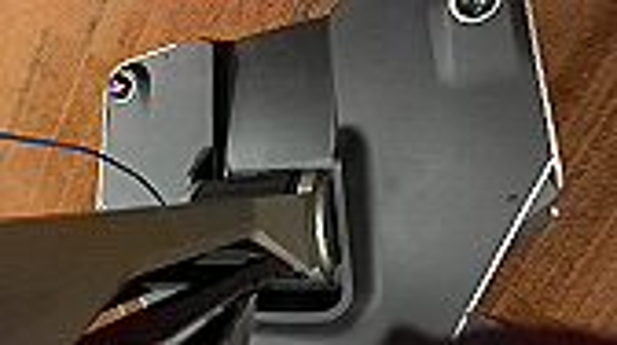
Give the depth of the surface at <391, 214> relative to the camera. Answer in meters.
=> 0.377 meters.
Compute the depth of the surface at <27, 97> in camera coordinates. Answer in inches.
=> 42.7 inches.
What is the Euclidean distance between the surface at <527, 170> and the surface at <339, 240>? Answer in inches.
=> 8.2 inches.
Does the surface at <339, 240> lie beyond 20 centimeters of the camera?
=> Yes.
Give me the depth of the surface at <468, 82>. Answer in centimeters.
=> 37.4 centimeters.
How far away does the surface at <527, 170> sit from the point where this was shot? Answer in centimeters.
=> 34.6 centimeters.
